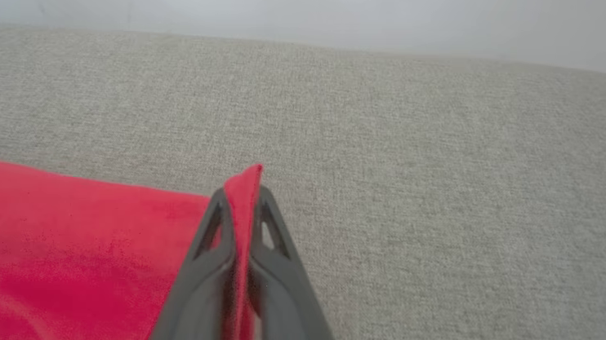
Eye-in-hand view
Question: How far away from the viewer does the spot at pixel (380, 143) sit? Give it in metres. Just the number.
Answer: 0.211

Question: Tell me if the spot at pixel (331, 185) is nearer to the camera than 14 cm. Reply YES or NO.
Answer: NO

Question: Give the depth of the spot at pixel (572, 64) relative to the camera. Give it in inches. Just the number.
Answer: 16.9

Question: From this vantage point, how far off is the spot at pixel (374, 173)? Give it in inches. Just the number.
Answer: 7.7

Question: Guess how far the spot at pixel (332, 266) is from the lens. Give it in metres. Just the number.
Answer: 0.156

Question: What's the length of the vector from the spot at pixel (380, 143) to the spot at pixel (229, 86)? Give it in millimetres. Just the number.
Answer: 92

